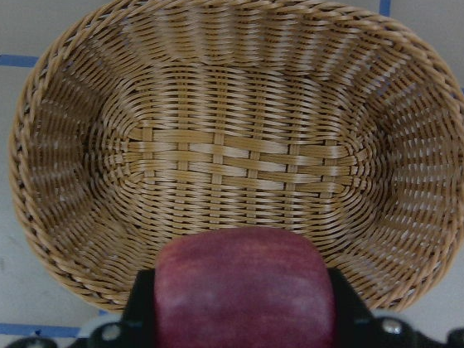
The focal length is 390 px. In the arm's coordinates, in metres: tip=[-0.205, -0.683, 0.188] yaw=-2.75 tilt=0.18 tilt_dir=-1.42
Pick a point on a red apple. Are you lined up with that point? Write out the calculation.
Red apple: at (243, 298)
Where the gripper would land: (238, 287)
Gap right in the image ≈ -0.001 m
Gap up in the image ≈ 0.005 m (as if seen from straight overhead; perspective puts the point's pixel below the landing spot)
Image right, in the arm's axes = (cos(yaw), sin(yaw)) = (cos(-2.75), sin(-2.75)) = (-0.924, -0.382)
Image up, in the arm's axes = (-sin(yaw), cos(yaw)) = (0.382, -0.924)
Move = gap right * image right + gap up * image up = -0.001 * (-0.924, -0.382) + 0.005 * (0.382, -0.924) = (0.003, -0.004) m
New position = tip + move = (-0.205, -0.683) + (0.003, -0.004) = (-0.202, -0.687) m
Distance to move = sqrt(0.003^2 + (-0.004)^2) = 0.005 m
Lined up (within 0.02 m)? 0.005 < 0.02, so yes
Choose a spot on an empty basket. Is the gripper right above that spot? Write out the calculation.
Empty basket: at (241, 150)
Where the gripper would land: (238, 287)
Gap right in the image ≈ 0.024 m
Gap up in the image ≈ 0.068 m
Image right, in the arm's axes = (cos(yaw), sin(yaw)) = (cos(-2.75), sin(-2.75)) = (-0.924, -0.382)
Image up, in the arm's axes = (-sin(yaw), cos(yaw)) = (0.382, -0.924)
Move = gap right * image right + gap up * image up = 0.024 * (-0.924, -0.382) + 0.068 * (0.382, -0.924) = (0.004, -0.072) m
New position = tip + move = (-0.205, -0.683) + (0.004, -0.072) = (-0.201, -0.755) m
Distance to move = sqrt(0.004^2 + (-0.072)^2) = 0.072 m
Lined up (within 0.02 m)? 0.072 >= 0.02, so no
